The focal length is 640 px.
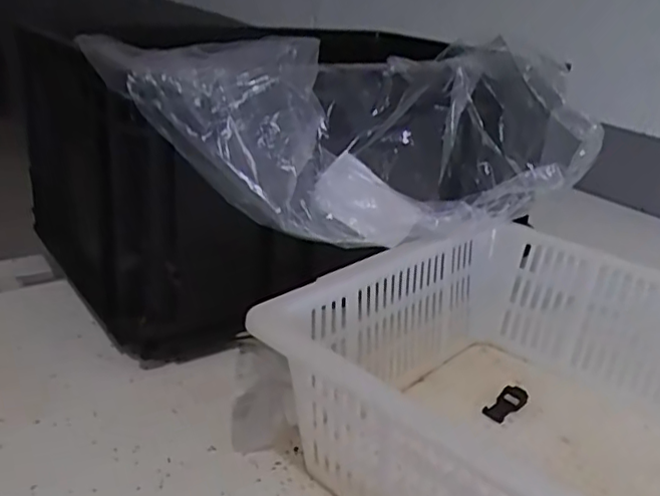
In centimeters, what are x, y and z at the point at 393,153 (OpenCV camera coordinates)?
(6.8, -10.1, 68.3)

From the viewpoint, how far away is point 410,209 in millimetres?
634

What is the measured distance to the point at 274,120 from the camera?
1.798 ft

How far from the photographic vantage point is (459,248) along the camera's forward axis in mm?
667

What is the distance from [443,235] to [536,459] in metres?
0.222

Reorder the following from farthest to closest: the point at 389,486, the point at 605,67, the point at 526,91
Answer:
the point at 605,67 > the point at 526,91 > the point at 389,486

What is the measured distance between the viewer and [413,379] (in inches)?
25.15

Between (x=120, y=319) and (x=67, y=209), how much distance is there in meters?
0.315

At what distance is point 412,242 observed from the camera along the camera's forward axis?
2.043ft

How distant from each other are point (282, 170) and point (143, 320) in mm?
197

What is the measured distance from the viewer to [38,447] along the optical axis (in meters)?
0.525

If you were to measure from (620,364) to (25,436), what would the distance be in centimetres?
55.6

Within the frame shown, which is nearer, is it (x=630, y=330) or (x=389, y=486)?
(x=389, y=486)

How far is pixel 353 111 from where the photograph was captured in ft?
2.148

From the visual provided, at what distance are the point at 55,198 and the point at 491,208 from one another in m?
0.570

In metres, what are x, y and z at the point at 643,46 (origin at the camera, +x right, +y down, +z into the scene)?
(0.640, -0.411, 1.308)

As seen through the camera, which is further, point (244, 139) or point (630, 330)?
point (630, 330)

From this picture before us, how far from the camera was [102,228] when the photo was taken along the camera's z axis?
91.7 centimetres

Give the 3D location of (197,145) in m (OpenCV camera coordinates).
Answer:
(-0.110, -0.085, 0.531)

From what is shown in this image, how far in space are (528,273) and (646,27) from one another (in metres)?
0.864

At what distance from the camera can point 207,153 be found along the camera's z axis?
1.755ft

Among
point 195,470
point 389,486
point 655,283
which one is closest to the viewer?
point 389,486

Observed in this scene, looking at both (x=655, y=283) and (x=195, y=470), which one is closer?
(x=195, y=470)
